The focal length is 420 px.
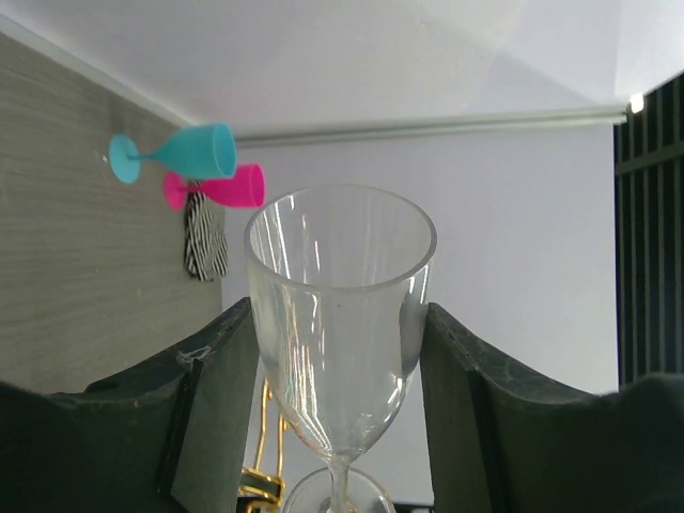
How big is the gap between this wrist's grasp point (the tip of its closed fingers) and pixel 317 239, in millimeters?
25

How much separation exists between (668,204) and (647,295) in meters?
0.534

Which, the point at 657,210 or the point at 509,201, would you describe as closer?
the point at 509,201

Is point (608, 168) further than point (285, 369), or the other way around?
point (608, 168)

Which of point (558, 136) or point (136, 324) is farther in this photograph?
point (558, 136)

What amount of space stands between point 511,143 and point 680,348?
2.032 m

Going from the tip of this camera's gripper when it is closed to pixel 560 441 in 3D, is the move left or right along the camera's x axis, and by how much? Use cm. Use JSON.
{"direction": "right", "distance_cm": 3.0}

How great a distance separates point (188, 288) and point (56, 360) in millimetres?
345

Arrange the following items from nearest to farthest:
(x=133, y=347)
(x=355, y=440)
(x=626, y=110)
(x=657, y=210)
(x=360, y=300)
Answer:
1. (x=360, y=300)
2. (x=355, y=440)
3. (x=133, y=347)
4. (x=626, y=110)
5. (x=657, y=210)

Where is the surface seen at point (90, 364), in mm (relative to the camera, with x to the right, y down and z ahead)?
(-338, 143, 556)

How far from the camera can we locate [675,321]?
7.357ft

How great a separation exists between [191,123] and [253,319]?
889 millimetres

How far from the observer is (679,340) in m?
2.219

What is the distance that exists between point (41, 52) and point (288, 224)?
0.544 meters

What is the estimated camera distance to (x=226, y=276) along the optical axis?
100.9 cm

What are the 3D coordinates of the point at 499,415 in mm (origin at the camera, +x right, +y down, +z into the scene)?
(26, 26, 68)

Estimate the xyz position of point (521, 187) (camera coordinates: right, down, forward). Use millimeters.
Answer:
(417, -165, 971)

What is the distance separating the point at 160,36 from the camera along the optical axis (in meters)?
0.528

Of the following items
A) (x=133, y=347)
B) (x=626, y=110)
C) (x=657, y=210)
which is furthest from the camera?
(x=657, y=210)

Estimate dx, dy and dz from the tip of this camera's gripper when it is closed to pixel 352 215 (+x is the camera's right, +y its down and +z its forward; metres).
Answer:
(0.006, -0.032, 0.002)

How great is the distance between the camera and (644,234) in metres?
2.444

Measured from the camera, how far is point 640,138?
8.095 feet

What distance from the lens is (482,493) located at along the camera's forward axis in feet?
0.253

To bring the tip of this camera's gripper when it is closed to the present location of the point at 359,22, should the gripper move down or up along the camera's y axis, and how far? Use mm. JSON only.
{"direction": "up", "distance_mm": 314}

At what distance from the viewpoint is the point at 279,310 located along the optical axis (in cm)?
11.0

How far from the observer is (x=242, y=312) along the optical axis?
0.126 meters

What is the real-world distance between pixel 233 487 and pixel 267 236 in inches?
2.87
